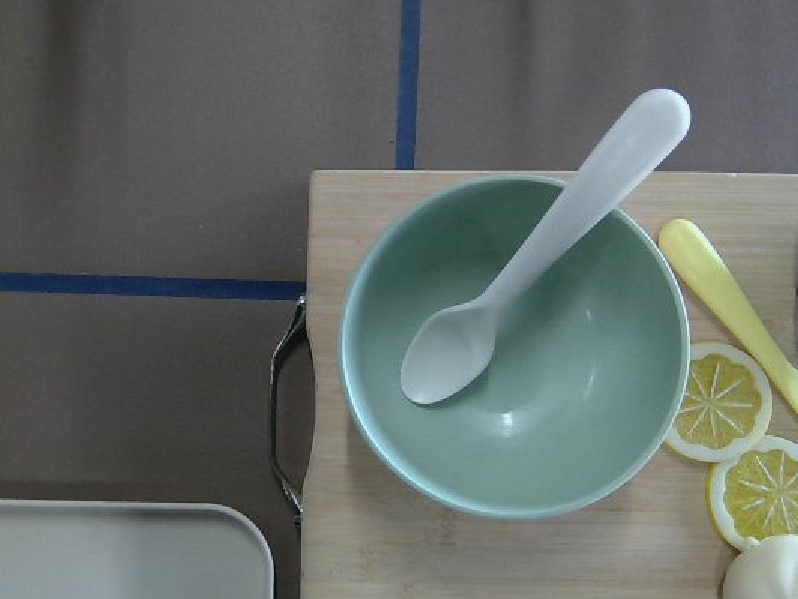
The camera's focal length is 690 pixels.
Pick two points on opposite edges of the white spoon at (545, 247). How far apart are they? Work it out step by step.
True size ≈ 16.0 cm
Edge pixels: (406, 396), (684, 101)
Size in the image = √((684 − 406)² + (396 − 101)²) = 405 px
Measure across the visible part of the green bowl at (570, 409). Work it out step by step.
True size ≈ 13.7 cm
Edge pixels: (355, 273), (669, 423)
Size in the image = √((669 − 355)² + (423 − 273)²) = 348 px
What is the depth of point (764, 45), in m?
0.36
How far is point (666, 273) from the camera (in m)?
0.28
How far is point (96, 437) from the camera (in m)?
0.36
